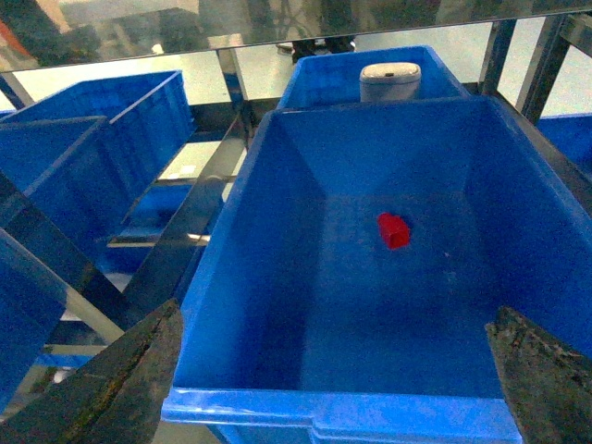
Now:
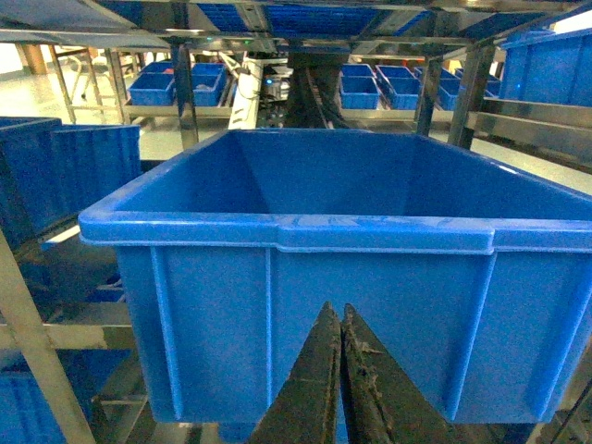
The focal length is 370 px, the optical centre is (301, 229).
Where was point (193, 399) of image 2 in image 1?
out of view
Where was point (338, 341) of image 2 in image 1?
on the gripper
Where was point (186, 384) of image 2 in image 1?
out of view
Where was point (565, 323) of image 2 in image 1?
out of view
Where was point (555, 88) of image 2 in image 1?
out of view
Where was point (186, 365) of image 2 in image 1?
out of view
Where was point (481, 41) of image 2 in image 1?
out of view
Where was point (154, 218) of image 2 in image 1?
[209, 403]
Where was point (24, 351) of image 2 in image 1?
hidden
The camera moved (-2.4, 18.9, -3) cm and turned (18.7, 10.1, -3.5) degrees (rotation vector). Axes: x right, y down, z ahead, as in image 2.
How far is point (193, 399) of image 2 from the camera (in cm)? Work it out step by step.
In image 1: out of view, so can't triangulate
Depth ≈ 26.8 cm
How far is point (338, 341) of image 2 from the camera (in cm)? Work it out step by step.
In image 1: it moves with the camera, so can't triangulate
Depth ≈ 8.1 cm
